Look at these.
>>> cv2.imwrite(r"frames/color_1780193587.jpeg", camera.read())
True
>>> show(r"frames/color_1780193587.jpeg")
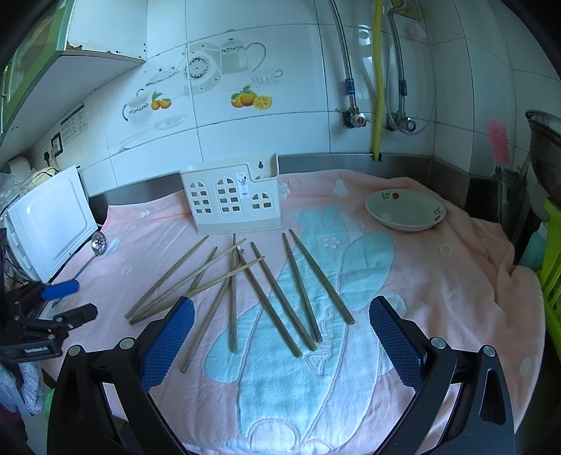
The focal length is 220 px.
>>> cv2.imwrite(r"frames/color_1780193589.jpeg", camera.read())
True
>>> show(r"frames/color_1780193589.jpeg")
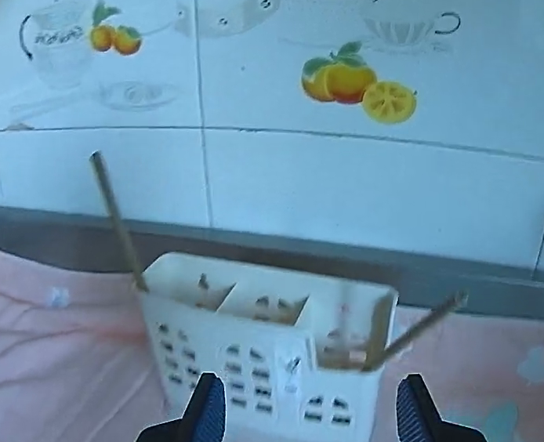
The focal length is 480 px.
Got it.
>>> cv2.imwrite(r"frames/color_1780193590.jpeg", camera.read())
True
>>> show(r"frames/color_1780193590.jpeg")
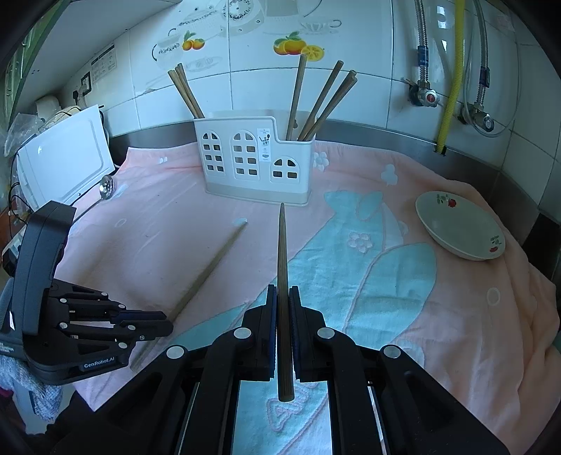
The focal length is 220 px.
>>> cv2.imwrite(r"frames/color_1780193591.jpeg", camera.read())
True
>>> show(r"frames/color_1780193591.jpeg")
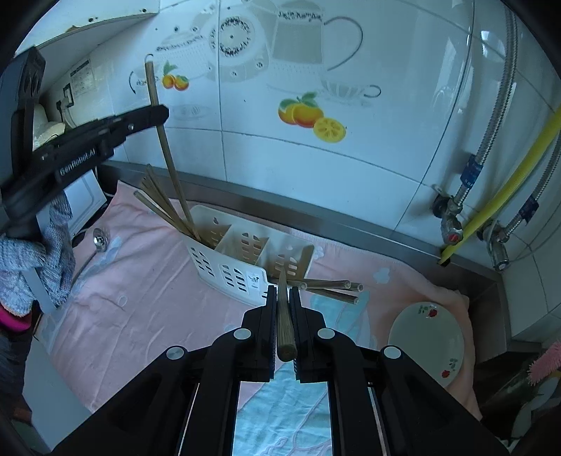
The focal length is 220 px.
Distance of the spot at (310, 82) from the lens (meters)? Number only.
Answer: 0.224
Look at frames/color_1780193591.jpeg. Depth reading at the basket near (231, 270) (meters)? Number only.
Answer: 0.292
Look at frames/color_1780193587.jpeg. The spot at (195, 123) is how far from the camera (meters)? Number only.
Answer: 0.462
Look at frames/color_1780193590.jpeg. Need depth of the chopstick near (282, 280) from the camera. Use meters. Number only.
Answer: 0.131
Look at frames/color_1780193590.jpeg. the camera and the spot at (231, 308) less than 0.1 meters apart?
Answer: No.
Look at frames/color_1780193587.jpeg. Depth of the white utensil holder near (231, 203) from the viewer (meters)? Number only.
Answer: 0.407
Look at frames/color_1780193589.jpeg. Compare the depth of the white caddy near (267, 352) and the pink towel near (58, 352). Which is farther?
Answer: pink towel
